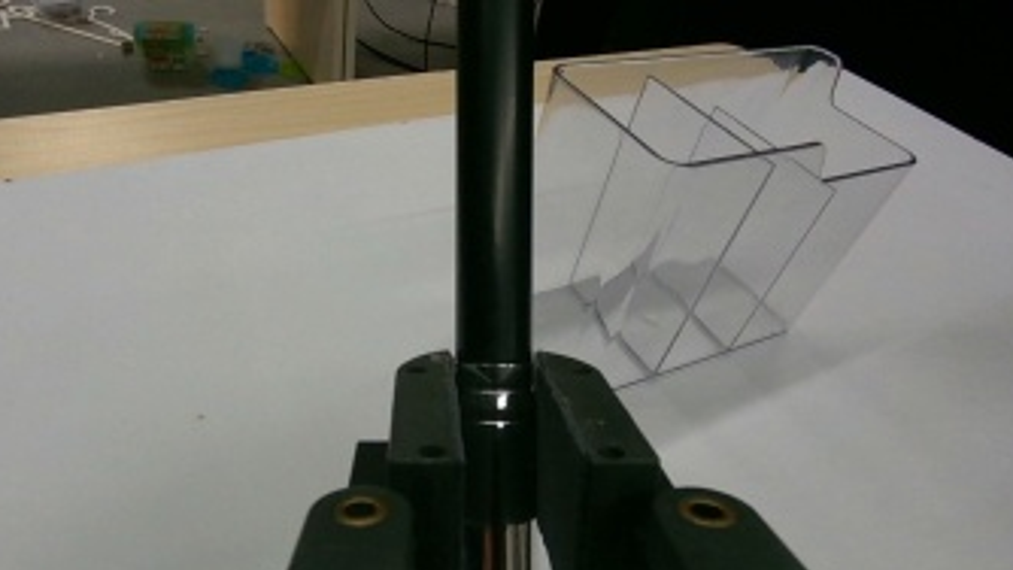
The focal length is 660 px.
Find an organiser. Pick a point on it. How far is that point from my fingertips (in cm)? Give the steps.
Where the fingertips would meet: at (496, 407), depth: about 11.4 cm
Organiser: at (714, 180), depth: about 18.2 cm
Forward = object depth - fingertip depth = 18.2 - 11.4 = 6.8 cm
Right of the fingertips: about 6.6 cm
Down from the fingertips: about -5.8 cm
Straight-line distance = sqrt(forward^2 + right^2 + down^2) = sqrt(6.8^2 + 6.6^2 + (-5.8)^2) = 11.1 cm
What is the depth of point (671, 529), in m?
0.06
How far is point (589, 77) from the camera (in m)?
0.21
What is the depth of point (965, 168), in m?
0.44
